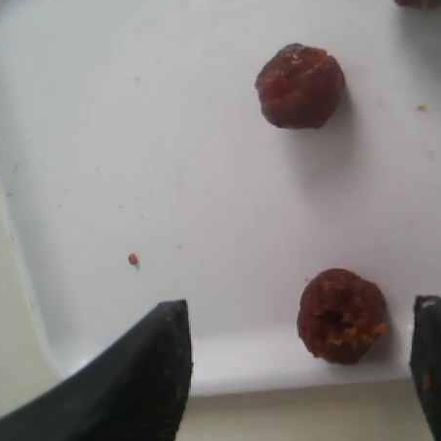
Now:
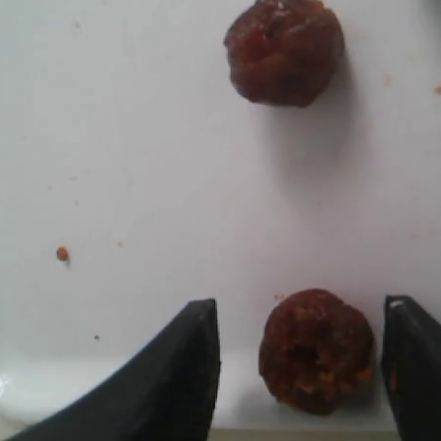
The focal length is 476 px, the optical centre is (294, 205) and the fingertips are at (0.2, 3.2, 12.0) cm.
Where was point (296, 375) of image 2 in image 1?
[327, 333]
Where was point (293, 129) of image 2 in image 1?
[310, 146]
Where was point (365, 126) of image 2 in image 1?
[366, 140]
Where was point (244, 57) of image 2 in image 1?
[271, 95]
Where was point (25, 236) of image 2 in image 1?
[102, 246]
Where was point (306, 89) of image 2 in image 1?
[319, 115]
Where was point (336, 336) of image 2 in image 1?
[355, 300]
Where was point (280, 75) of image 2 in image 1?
[299, 106]
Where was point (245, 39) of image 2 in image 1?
[271, 82]
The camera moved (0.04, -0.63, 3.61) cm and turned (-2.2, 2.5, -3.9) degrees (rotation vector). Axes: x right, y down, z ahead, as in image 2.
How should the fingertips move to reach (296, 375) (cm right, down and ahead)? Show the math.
Same point in image 1: (327, 333)
Lens distortion: small
With the camera's turn undone = (327, 333) rotated by (2.2, -2.5, 3.9) degrees = (298, 315)
Parallax in y = 315 - 375 = -60 px
Pixels from centre = 315 - 205 = 110 px
Depth = (focal length * move down - pixels from centre * move ahead) / parallax = (476 * (-0.63) - 110 * 3.61) / (-60) = (-299.88 - 397.1) / (-60) = -696.98 / (-60) = 11.6 cm
Right of the camera = (x - centre x) * depth / focal length = (296 - 294) * 11.6 / 476 = 0.0 cm
Down from the camera = (y - centre y) * depth / focal length = (375 - 205) * 11.6 / 476 = 4.1 cm
Offset = (right, down, depth) - fingertips = (0.0, 4.1, 11.6) - (0.2, 3.2, 12.0) = (-0.2, 0.9, -0.4) cm
Between the fingers? yes
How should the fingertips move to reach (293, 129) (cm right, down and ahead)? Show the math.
Same point in image 1: (310, 146)
Lens distortion: small
With the camera's turn undone = (310, 146) rotated by (2.2, -2.5, 3.9) degrees = (294, 128)
Parallax in x = 294 - 293 = 1 px, too small to triangulate
Estimated depth ~ 12.8 cm
Right of the camera = (x - centre x) * depth / focal length = (293 - 294) * 12.8 / 476 = 0.0 cm
Down from the camera = (y - centre y) * depth / focal length = (129 - 205) * 12.8 / 476 = -2.0 cm
Offset = (right, down, depth) - fingertips = (0.0, -2.0, 12.8) - (0.2, 3.2, 12.0) = (-0.2, -5.2, 0.8) cm
Between the fingers? no
